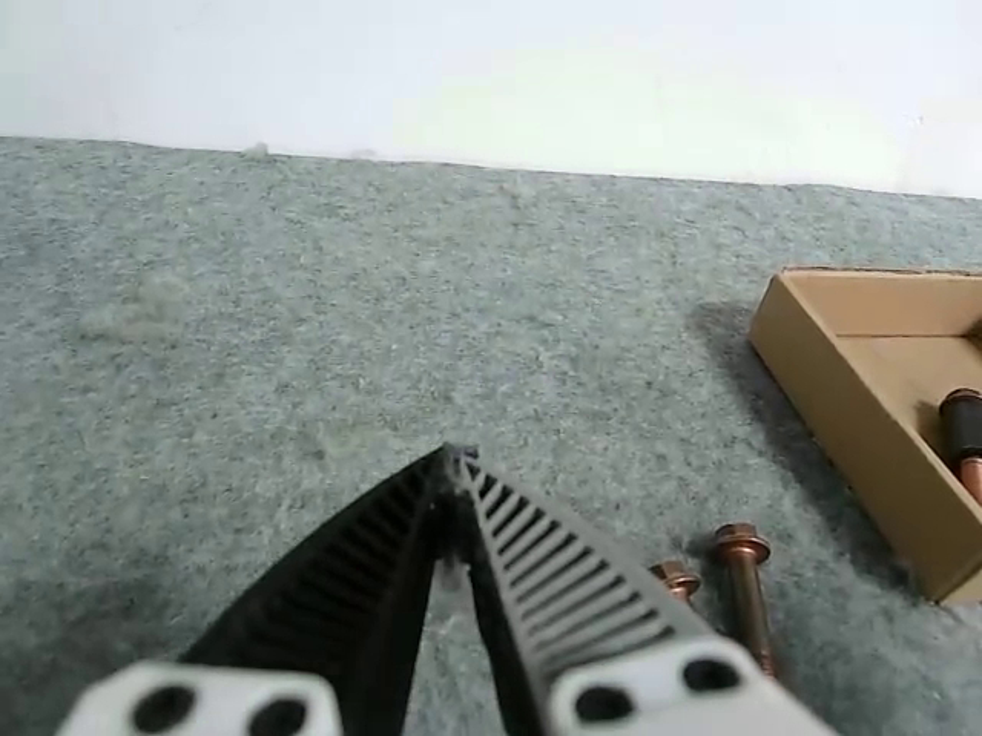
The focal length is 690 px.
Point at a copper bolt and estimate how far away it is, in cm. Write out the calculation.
Pixel: (686, 581)
Endpoints: (658, 564), (694, 592)
Span in pixels = √((694 - 658)² + (592 - 564)²) = 46 px
True span ≈ 1.5 cm
Distance from the camera = focal length · true span / span in pixels = 690 · 1.5 / 46 = 22.5 cm
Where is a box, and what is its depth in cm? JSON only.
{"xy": [847, 361], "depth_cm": 28.5}
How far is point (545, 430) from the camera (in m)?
0.287
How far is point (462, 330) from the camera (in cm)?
32.7
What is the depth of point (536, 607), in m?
0.090
